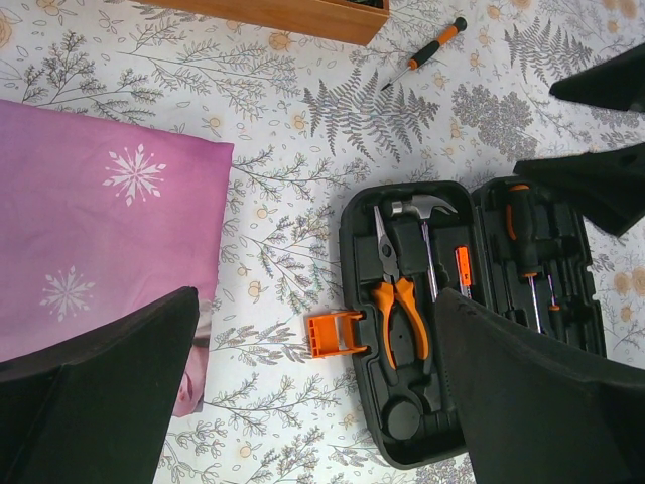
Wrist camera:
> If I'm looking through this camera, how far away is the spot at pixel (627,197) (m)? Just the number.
0.239
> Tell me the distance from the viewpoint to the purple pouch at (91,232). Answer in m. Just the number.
0.267
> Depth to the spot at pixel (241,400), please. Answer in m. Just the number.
0.329
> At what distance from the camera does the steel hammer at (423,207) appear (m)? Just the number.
0.380
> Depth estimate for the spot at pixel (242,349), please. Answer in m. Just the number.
0.333
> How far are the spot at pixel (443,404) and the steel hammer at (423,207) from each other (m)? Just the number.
0.190
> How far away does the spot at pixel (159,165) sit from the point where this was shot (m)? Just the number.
0.285
